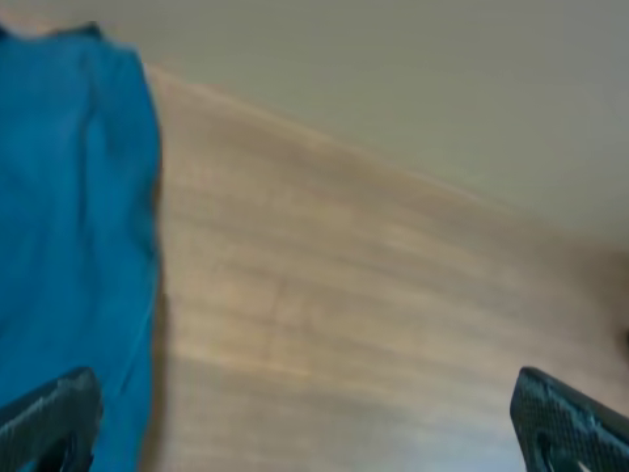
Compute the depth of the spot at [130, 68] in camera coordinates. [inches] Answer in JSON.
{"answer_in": 19.0}

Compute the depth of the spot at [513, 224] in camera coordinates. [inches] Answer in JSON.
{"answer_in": 27.2}

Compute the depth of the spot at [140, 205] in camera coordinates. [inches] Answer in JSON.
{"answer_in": 14.2}

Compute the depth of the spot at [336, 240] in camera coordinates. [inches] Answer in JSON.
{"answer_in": 19.8}

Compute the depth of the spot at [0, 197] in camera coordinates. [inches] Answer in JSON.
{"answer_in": 12.6}

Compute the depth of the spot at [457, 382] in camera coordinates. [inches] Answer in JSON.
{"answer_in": 17.7}

